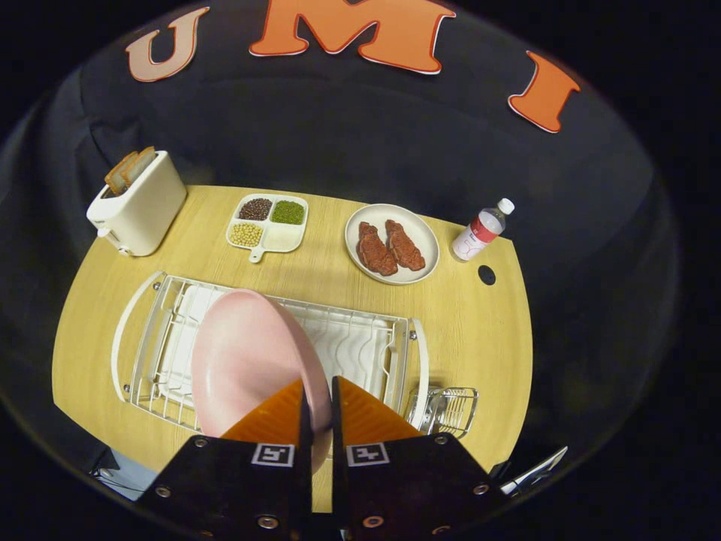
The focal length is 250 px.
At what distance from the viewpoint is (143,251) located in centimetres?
33.2

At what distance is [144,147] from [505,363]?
114.3 centimetres

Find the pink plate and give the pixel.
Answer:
(241, 361)

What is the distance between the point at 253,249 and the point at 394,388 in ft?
1.176

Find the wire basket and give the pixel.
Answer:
(447,409)

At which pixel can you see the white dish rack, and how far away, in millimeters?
(357, 346), 369 millimeters

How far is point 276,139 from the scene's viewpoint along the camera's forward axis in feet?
1.503

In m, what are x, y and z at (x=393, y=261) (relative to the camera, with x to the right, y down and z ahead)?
(0.064, -0.020, 0.463)

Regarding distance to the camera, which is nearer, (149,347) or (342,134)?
(149,347)

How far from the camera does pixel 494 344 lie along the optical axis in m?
0.438

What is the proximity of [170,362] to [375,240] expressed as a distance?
1.460ft

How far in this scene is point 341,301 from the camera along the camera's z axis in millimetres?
409

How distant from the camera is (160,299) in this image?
0.883ft

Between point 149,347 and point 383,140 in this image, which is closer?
point 149,347

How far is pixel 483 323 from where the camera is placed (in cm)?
45.6

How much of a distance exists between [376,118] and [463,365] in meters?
0.559

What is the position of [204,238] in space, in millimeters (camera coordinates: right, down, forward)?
(-300, -76, 409)

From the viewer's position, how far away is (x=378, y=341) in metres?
0.379

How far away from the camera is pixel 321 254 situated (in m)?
0.452

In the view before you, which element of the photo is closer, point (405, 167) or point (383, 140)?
point (383, 140)

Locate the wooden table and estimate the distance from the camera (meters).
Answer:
[478, 330], 0.444 meters
